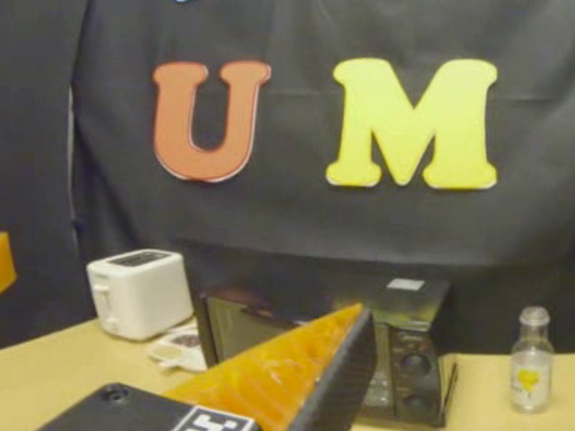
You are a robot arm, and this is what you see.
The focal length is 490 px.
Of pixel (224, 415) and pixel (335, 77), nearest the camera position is pixel (224, 415).
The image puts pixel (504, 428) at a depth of 57 centimetres.
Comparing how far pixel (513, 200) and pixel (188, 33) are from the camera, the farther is pixel (188, 33).
